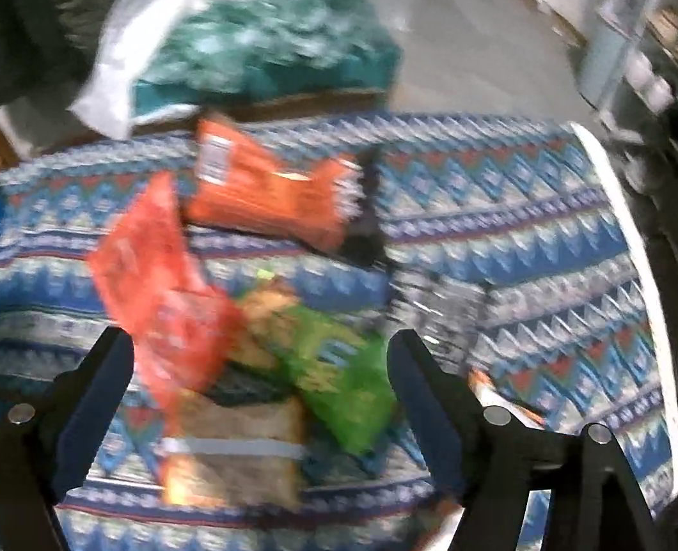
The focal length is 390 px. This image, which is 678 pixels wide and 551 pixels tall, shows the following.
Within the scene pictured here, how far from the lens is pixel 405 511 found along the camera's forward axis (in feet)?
0.749

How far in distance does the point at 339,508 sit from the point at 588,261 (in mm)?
288

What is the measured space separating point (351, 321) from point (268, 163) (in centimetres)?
13.1

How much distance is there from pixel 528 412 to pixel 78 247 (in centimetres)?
38.8

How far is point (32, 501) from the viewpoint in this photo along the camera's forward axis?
0.141ft

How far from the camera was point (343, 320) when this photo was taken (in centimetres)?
29.8

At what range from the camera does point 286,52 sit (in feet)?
1.256

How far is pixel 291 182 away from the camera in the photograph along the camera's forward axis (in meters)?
0.243

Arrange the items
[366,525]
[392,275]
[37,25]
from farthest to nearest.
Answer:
[37,25], [392,275], [366,525]

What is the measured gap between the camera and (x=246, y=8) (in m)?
0.372

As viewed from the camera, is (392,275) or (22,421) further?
(392,275)

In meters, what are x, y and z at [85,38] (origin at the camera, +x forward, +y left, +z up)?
(0.371, 0.324, 0.312)

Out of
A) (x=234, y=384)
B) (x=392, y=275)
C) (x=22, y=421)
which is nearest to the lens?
(x=22, y=421)

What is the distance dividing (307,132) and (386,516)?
31.4 centimetres

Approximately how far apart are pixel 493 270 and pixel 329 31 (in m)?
0.305

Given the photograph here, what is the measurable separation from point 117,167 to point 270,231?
0.541 ft

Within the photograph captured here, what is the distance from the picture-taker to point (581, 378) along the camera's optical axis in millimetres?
271

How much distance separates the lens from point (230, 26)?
37.1cm

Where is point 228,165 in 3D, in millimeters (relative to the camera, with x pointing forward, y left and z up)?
(253, 74, 74)

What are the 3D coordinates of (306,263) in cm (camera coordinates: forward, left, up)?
(31.3, 2.6, 0.9)

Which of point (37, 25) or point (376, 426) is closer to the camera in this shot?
point (376, 426)

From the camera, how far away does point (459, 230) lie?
1.092 ft
